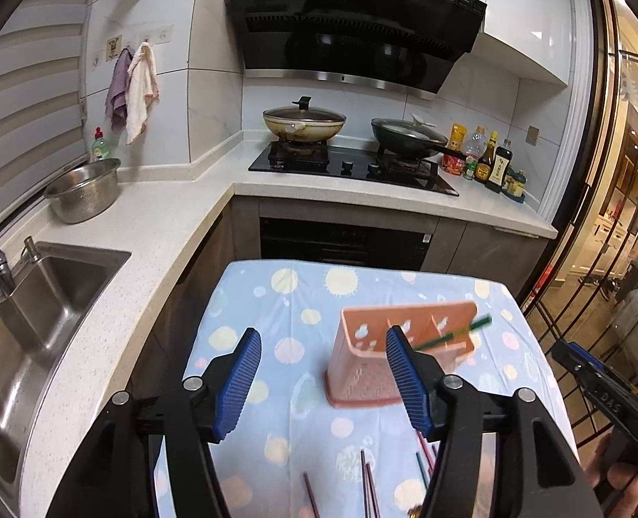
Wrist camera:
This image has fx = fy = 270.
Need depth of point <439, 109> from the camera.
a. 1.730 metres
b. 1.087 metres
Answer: b
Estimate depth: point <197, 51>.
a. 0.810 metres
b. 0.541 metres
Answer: b
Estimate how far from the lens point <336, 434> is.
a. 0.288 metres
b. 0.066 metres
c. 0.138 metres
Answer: a
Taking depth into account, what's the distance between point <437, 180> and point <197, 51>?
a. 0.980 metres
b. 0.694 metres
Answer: a
